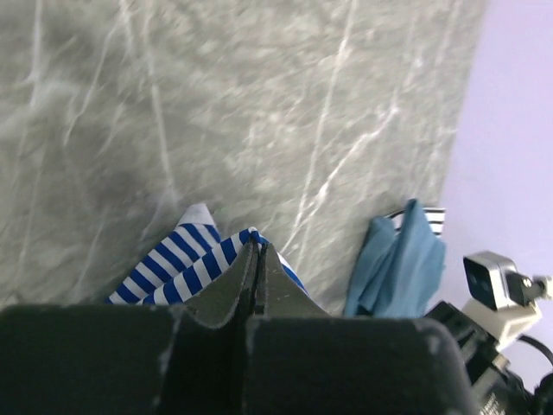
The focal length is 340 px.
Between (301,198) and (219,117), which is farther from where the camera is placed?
(301,198)

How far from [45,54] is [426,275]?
0.53 metres

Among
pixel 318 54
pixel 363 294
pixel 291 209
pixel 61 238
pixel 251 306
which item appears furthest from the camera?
pixel 363 294

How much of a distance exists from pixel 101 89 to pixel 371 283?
35.8 centimetres

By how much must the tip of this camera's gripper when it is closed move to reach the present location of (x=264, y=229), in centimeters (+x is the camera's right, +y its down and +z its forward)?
(-0.2, -0.2, 11.2)

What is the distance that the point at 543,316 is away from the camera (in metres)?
0.54

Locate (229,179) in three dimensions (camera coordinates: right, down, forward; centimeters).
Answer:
(-3.0, -2.0, 22.1)

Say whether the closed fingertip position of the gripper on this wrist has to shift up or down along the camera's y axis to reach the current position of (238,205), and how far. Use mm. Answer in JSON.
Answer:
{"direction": "up", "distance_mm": 21}

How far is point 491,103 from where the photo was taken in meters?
0.54

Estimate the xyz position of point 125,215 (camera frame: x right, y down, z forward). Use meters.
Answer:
(-0.078, 0.003, 0.176)

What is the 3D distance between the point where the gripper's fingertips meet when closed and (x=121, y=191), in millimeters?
80

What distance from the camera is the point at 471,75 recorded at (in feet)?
1.75

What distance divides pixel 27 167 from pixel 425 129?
1.459 ft

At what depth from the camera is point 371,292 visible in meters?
0.41

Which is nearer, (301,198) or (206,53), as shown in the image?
(206,53)

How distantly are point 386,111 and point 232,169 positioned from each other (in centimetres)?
21.4

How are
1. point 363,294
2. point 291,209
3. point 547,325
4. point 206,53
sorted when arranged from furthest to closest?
point 547,325
point 363,294
point 291,209
point 206,53

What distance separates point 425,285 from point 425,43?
34.1 cm

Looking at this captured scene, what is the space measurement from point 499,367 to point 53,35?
1.101ft

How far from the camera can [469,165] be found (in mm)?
568

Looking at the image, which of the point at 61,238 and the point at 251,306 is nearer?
the point at 251,306

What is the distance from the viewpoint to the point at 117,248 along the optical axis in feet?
0.58

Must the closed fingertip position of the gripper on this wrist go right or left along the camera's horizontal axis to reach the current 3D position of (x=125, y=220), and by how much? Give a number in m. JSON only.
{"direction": "left", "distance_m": 0.072}

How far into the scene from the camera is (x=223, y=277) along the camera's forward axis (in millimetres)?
101

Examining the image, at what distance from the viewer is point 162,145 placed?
0.590 ft

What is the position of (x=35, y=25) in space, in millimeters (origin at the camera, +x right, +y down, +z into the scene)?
(-92, -71, 128)

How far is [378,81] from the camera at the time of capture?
12.86 inches
